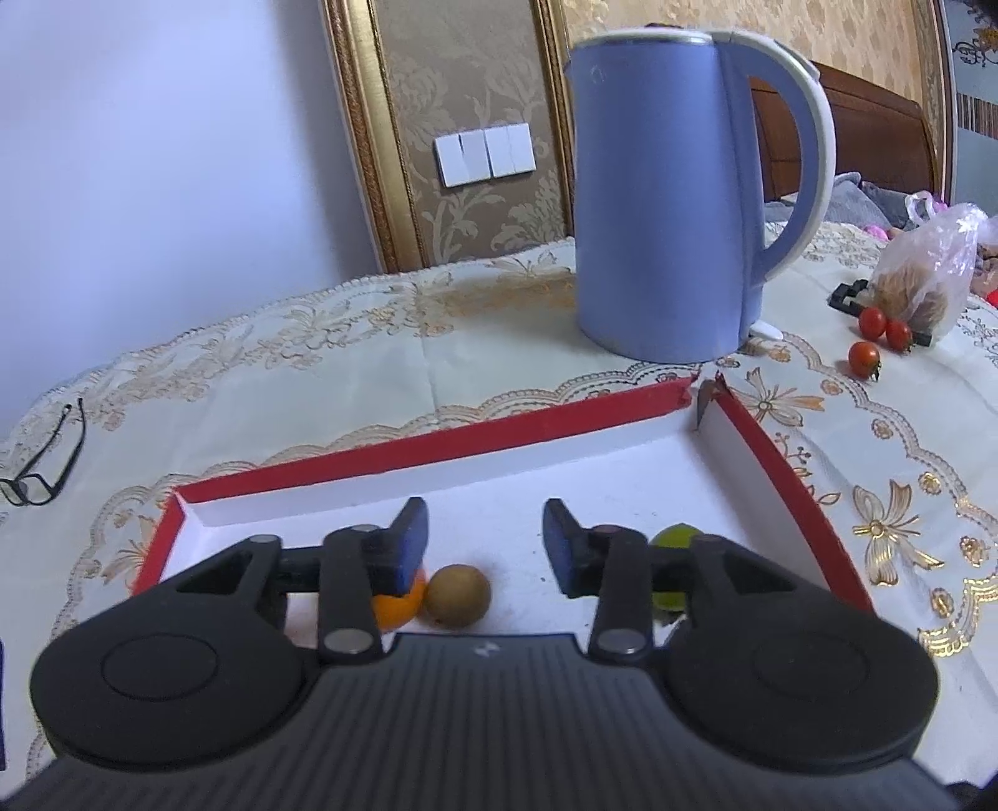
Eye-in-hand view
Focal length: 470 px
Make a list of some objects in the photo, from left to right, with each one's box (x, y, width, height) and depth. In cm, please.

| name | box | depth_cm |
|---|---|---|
| white box with red rim | [135, 377, 737, 269] | 23.7 |
| brown round fruit | [423, 564, 68, 65] | 17.0 |
| white light switch | [435, 134, 36, 54] | 71.7 |
| white light switch | [460, 130, 32, 52] | 70.3 |
| white light switch | [484, 125, 32, 53] | 73.0 |
| white light switch | [508, 123, 28, 50] | 72.1 |
| blue electric kettle | [566, 27, 269, 336] | 27.5 |
| black plastic tray | [828, 278, 104, 69] | 34.5 |
| red cherry tomato | [848, 341, 33, 40] | 25.1 |
| red cherry tomato | [858, 307, 30, 34] | 28.5 |

